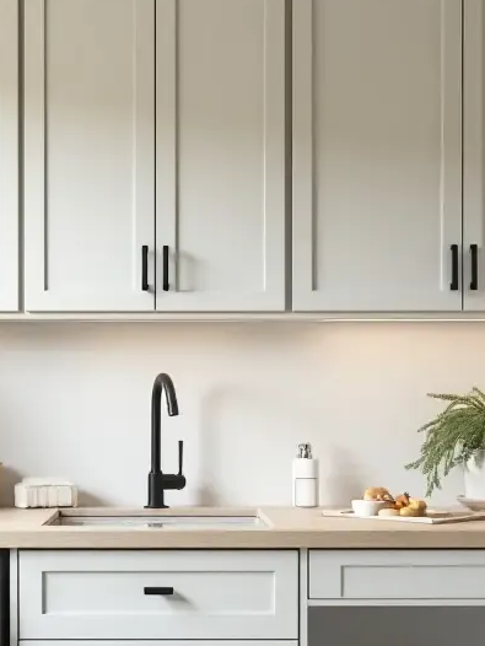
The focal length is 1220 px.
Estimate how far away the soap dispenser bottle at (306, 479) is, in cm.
310.9
